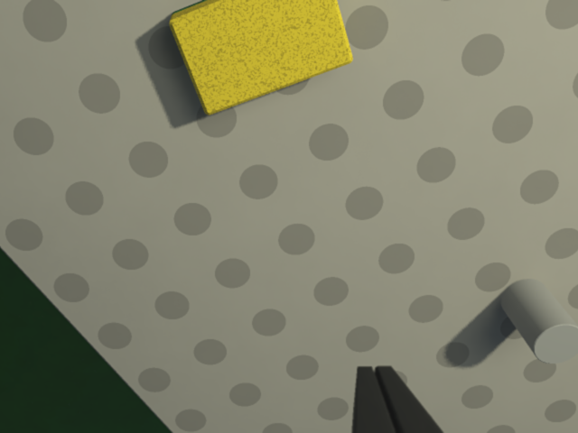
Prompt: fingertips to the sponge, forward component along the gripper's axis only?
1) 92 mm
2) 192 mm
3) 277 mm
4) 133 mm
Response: 3

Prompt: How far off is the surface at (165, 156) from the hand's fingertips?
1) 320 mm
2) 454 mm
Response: 1

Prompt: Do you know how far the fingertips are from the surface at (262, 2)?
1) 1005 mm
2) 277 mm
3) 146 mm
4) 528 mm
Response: 2

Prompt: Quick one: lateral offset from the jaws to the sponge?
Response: 4 mm to the left

